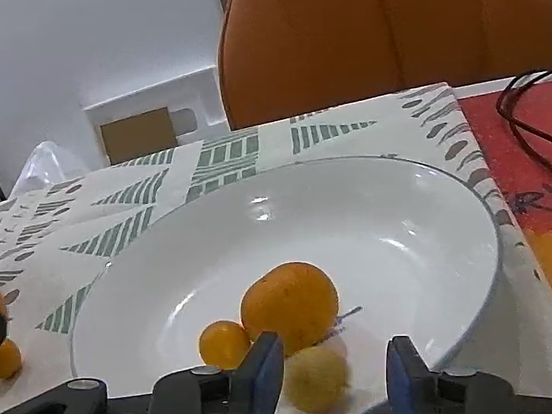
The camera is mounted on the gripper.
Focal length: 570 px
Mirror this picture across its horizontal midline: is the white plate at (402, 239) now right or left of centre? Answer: right
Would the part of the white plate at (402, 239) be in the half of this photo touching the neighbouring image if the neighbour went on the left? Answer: no
